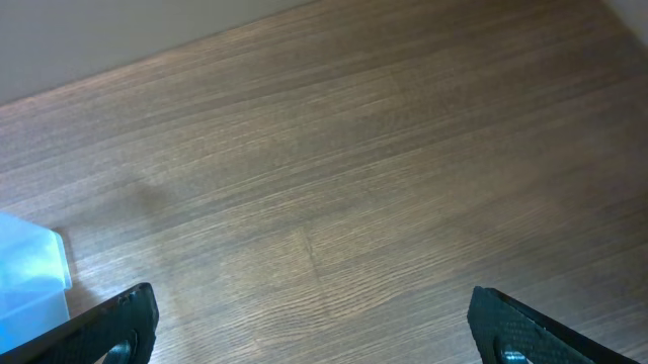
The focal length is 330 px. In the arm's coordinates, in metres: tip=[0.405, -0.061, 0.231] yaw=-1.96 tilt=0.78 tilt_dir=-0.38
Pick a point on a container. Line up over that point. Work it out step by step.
Container: pixel (34, 272)
Spot straight below the gripper: (322, 300)
Gap right in the image ≈ -0.270 m
Gap up in the image ≈ 0.021 m
Image right, in the arm's axes = (cos(yaw), sin(yaw)) = (cos(-1.96), sin(-1.96)) = (-0.379, -0.925)
Image up, in the arm's axes = (-sin(yaw), cos(yaw)) = (0.925, -0.379)
Move = gap right * image right + gap up * image up = -0.270 * (-0.379, -0.925) + 0.021 * (0.925, -0.379) = (0.122, 0.242) m
Goal = tip + move = (0.405, -0.061) + (0.122, 0.242) = (0.527, 0.181) m
Length of the move = sqrt(0.122^2 + 0.242^2) = 0.271 m
Already lined up (within 0.02 m)? 0.271 >= 0.02, so no
